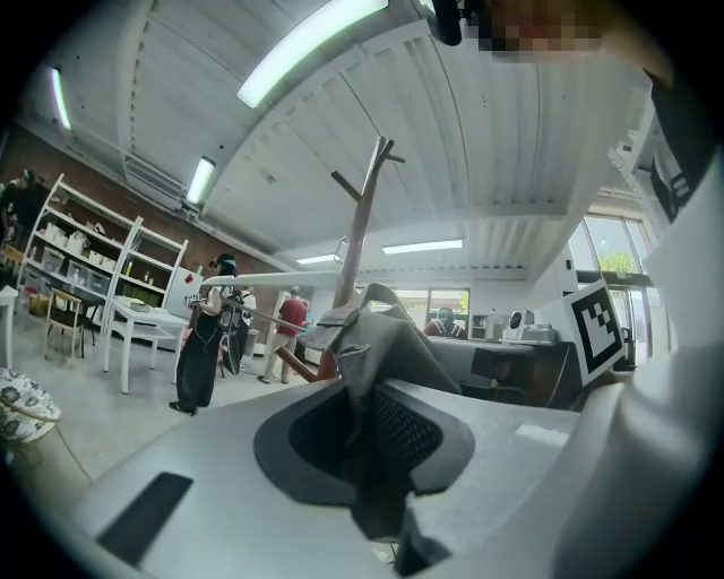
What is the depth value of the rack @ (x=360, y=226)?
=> about 1.1 feet
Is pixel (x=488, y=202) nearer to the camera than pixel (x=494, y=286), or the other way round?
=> pixel (x=488, y=202)
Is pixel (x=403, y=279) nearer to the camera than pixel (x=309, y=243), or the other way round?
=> pixel (x=309, y=243)
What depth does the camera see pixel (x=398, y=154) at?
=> about 4.8 feet
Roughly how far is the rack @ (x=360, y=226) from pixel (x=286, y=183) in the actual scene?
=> about 8.0 feet
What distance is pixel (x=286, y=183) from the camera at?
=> about 6.8 feet
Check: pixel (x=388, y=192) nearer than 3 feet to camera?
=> no
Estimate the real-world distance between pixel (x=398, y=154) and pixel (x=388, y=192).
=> about 1.8 feet
